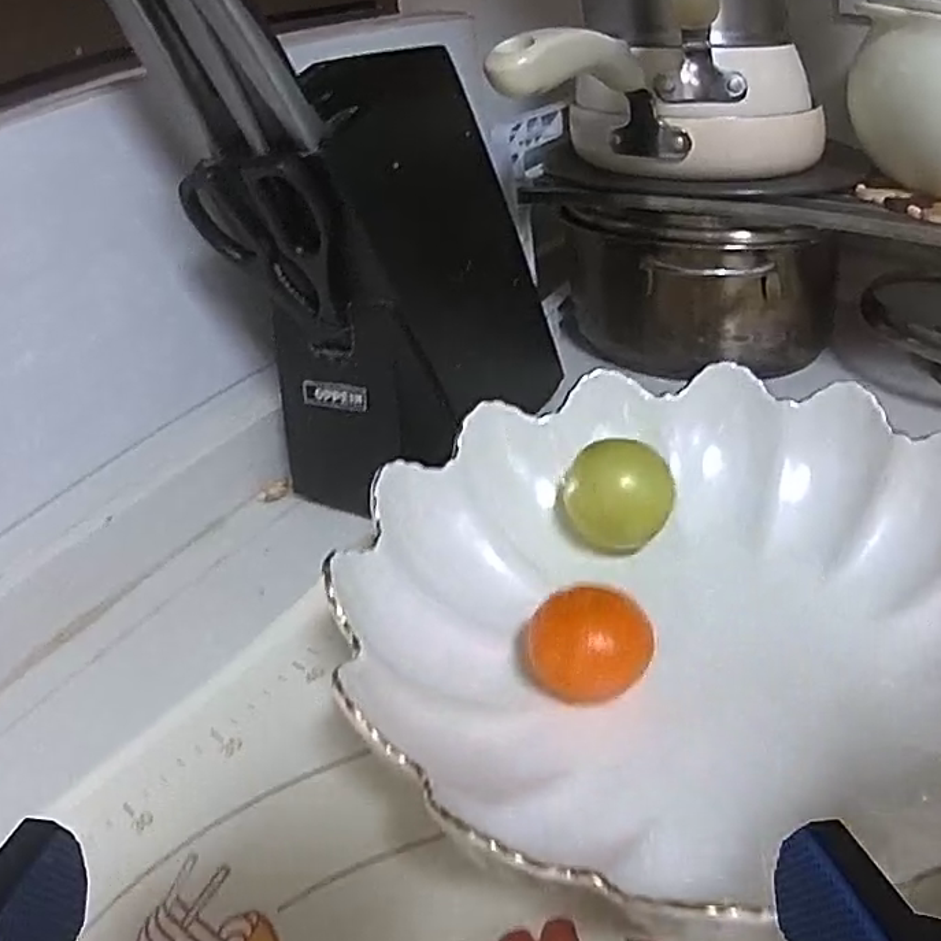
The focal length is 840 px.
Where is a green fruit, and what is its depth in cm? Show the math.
Location: (619, 496)
Edge pixels: (586, 549), (647, 444)
Size in pixels = √((647 − 586)² + (549 − 444)²) = 121 px
Actual size ≈ 5.5 cm
Depth = focal length × actual size / size in pixels = 840 × 5.5 / 121 = 38.2 cm
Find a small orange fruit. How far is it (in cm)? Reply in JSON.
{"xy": [588, 644], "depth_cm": 29.7}
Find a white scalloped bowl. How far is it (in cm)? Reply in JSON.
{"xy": [893, 603], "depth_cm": 32.4}
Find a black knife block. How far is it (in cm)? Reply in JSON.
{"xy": [400, 274], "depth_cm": 36.9}
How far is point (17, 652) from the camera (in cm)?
39.0
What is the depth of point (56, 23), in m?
0.36
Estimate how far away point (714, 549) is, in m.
0.37
